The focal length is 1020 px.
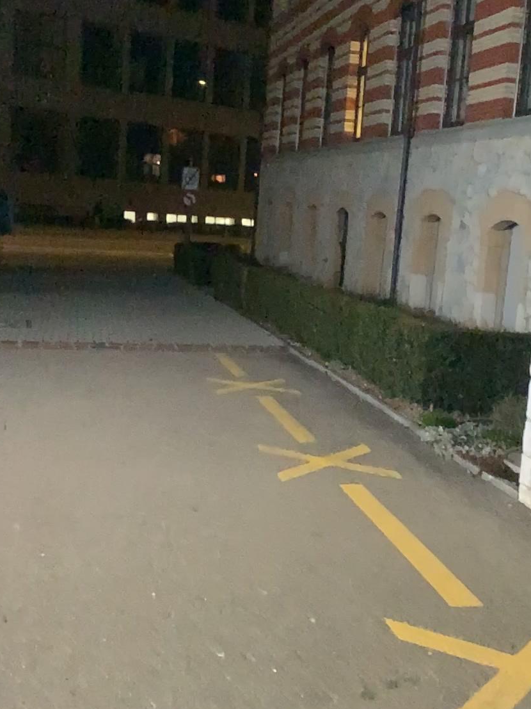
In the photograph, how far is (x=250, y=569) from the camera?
15.1 feet

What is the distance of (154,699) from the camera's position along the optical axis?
336 centimetres

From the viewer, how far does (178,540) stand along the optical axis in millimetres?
4954

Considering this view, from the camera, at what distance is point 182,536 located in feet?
16.5

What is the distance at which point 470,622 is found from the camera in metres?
4.10

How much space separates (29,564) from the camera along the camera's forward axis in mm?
4540

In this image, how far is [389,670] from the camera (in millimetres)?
3590
